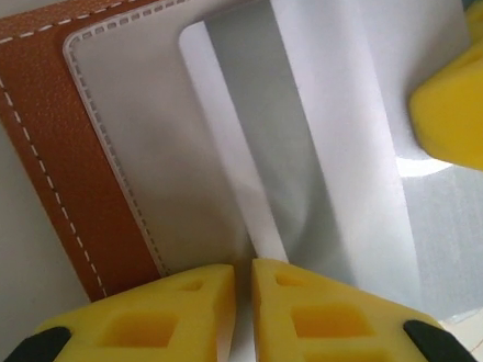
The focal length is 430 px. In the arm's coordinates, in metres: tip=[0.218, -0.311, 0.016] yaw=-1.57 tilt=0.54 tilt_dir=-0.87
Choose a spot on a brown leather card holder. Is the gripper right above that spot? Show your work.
Brown leather card holder: at (30, 131)
Spot straight below the gripper: (235, 279)
Offset right in the picture ≈ -0.039 m
Offset up in the picture ≈ 0.035 m
Picture right, in the arm's axes = (cos(yaw), sin(yaw)) = (cos(-1.57), sin(-1.57)) = (0.001, -1.000)
Picture up, in the arm's axes = (-sin(yaw), cos(yaw)) = (1.000, 0.001)
Move = offset right × picture right + offset up × picture up = -0.039 × (0.001, -1.000) + 0.035 × (1.000, 0.001) = (0.035, 0.039) m
New position = tip + move = (0.218, -0.311) + (0.035, 0.039) = (0.253, -0.272) m
Length of the move = √(0.035² + 0.039²) = 0.052 m
Lined up (within 0.02 m)? 0.052 ≥ 0.02, so no
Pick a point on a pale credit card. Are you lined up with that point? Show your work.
Pale credit card: at (337, 142)
Spot straight below the gripper: (235, 279)
Offset right in the picture ≈ 0.020 m
Offset up in the picture ≈ 0.029 m
Picture right, in the arm's axes = (cos(yaw), sin(yaw)) = (cos(-1.57), sin(-1.57)) = (0.001, -1.000)
Picture up, in the arm's axes = (-sin(yaw), cos(yaw)) = (1.000, 0.001)
Move = offset right × picture right + offset up × picture up = 0.020 × (0.001, -1.000) + 0.029 × (1.000, 0.001) = (0.029, -0.020) m
New position = tip + move = (0.218, -0.311) + (0.029, -0.020) = (0.247, -0.331) m
Length of the move = √(0.029² + (-0.020)²) = 0.035 m
Lined up (within 0.02 m)? 0.035 ≥ 0.02, so no
